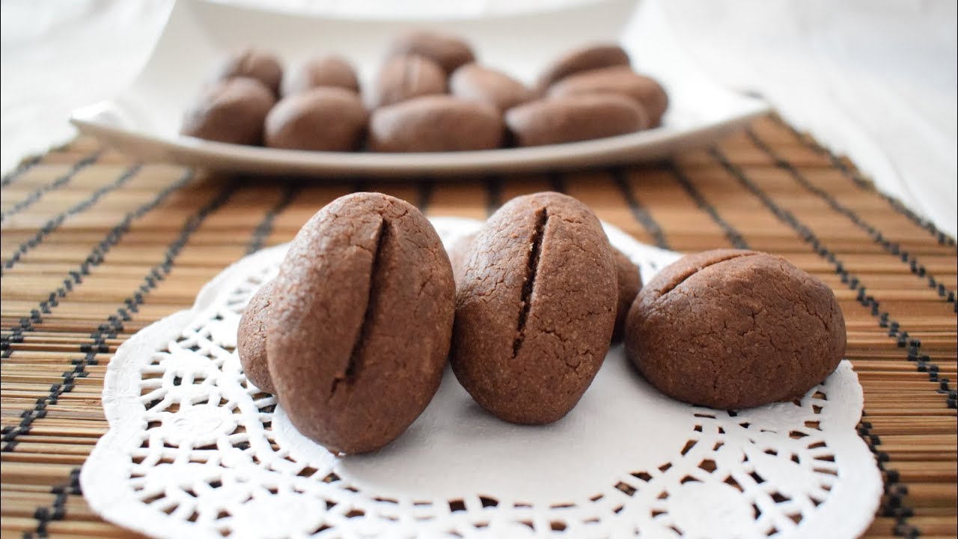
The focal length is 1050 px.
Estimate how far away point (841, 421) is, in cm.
19.8
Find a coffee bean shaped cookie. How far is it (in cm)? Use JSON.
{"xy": [360, 321], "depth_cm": 18.1}
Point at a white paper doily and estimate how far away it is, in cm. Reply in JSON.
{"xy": [460, 448], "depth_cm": 19.1}
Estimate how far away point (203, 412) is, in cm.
20.0
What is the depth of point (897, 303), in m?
0.256
